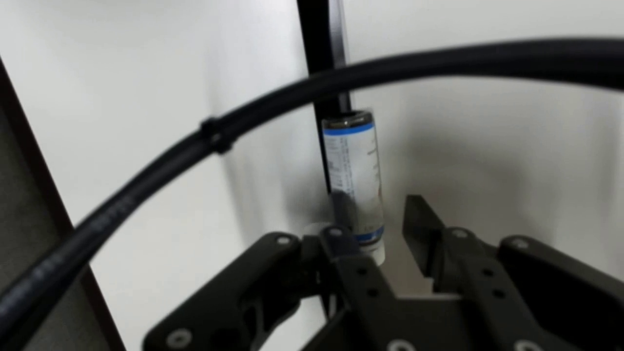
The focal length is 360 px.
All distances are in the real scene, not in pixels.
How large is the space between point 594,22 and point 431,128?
81mm

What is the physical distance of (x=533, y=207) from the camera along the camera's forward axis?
188 mm

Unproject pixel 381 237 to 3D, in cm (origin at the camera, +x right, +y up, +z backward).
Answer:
(3.6, -3.1, -18.9)

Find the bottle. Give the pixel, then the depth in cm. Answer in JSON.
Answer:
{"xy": [354, 165], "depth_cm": 17.0}

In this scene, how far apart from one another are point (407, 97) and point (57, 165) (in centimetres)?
20.0

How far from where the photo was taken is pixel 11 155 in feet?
0.700

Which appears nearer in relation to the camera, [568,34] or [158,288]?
[568,34]

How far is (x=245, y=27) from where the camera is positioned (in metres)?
0.172

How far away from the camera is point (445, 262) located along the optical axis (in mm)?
117

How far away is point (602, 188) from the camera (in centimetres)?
18.1

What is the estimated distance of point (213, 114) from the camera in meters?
0.188

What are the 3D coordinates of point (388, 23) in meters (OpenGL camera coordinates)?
(0.035, 0.072, -0.165)

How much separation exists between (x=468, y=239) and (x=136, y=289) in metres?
0.207

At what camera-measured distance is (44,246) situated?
224mm

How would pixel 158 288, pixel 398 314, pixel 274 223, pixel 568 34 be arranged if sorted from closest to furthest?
pixel 398 314 → pixel 568 34 → pixel 274 223 → pixel 158 288

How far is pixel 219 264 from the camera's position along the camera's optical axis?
22.0 centimetres

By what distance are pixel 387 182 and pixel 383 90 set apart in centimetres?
4.8

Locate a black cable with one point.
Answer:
(439,62)
